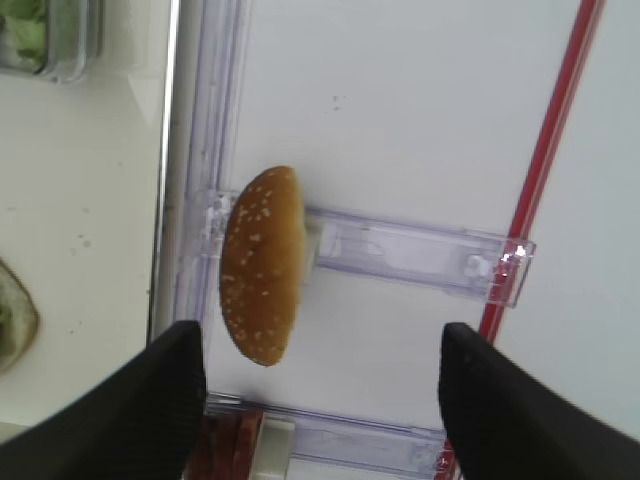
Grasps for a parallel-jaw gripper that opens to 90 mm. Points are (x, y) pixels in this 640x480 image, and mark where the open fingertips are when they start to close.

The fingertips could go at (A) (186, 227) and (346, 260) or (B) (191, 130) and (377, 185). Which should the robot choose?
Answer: A

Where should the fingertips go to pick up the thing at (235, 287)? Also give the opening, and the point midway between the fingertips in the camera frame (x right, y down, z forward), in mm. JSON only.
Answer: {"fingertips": [[196, 247], [330, 275]], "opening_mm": 60, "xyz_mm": [-26, 16, 214]}

